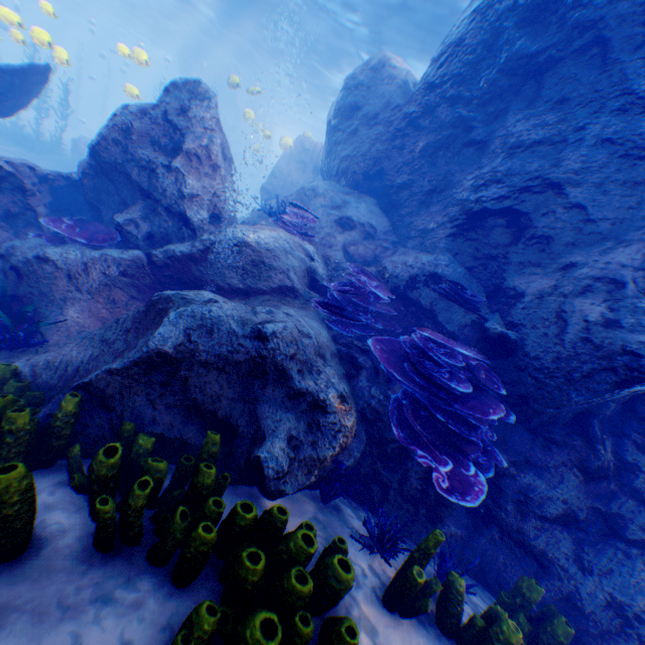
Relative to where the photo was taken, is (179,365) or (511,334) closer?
(179,365)

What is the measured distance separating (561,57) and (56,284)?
353 inches

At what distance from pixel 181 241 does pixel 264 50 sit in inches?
1094

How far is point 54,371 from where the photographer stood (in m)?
3.31

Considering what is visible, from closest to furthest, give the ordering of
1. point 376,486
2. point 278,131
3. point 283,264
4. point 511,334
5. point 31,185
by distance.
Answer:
1. point 376,486
2. point 511,334
3. point 283,264
4. point 31,185
5. point 278,131

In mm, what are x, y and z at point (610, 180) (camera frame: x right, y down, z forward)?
(4287, -2110, 4805)

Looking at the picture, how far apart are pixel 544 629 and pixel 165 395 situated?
13.9 feet

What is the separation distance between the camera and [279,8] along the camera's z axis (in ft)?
60.2

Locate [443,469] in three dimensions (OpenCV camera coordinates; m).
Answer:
(1.30, 1.57, 3.45)

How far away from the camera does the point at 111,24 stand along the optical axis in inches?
1596

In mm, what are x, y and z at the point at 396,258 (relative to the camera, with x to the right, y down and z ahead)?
(1545, -1335, 6727)

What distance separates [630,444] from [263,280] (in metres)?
5.63

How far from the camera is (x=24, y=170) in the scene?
613 centimetres

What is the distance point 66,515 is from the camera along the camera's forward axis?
2213 mm

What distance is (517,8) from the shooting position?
18.5ft

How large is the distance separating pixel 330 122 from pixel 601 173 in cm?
736

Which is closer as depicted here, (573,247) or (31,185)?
(573,247)

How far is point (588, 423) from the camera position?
4367 millimetres

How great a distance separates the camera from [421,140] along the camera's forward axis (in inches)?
292

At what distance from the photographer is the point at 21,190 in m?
5.85

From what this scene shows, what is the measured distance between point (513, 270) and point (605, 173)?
1.80m

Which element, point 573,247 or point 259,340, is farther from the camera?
point 573,247

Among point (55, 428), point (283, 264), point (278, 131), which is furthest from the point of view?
point (278, 131)
